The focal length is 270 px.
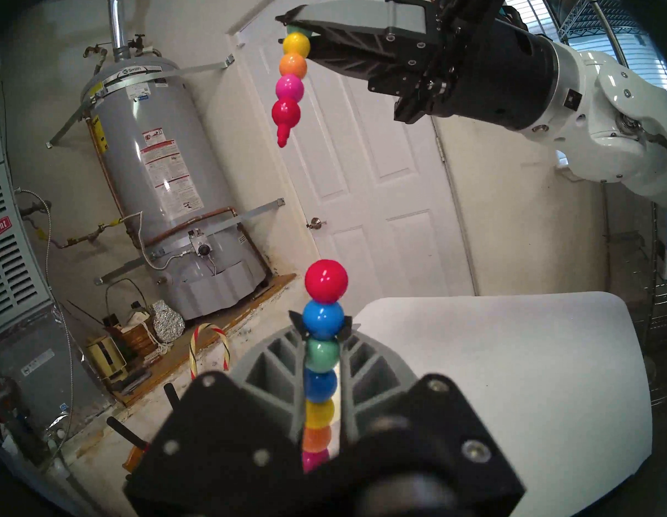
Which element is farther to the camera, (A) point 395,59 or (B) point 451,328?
(B) point 451,328

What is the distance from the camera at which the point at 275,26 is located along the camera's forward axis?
1181 millimetres

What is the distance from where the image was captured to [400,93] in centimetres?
18.5

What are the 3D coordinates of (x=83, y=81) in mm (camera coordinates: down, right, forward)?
(-1181, -1655, 1310)

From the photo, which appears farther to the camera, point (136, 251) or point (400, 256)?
point (136, 251)

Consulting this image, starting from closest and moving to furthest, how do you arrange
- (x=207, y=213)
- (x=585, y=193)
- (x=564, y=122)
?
(x=564, y=122)
(x=585, y=193)
(x=207, y=213)

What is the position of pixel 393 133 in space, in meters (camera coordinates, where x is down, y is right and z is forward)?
(-0.556, 0.268, 1.161)

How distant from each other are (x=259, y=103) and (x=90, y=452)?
5.682 feet

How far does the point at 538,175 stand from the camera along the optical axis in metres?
0.943

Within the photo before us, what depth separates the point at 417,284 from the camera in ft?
4.604

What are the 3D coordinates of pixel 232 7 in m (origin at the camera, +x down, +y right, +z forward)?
(-1.378, -0.546, 1.201)

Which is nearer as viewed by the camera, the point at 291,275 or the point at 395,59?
the point at 395,59

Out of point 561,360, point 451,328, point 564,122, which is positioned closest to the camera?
point 564,122

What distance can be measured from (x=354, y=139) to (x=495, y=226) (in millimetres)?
740

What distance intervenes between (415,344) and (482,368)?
113 millimetres

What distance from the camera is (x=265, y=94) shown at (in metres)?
1.361

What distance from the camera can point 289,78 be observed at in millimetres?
152

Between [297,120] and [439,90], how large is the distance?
9.5cm

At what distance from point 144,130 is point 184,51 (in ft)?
2.462

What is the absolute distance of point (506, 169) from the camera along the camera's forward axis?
99.6cm

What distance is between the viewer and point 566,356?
29.5 centimetres

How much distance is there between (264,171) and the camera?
1.527m

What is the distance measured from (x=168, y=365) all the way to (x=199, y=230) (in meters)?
0.641
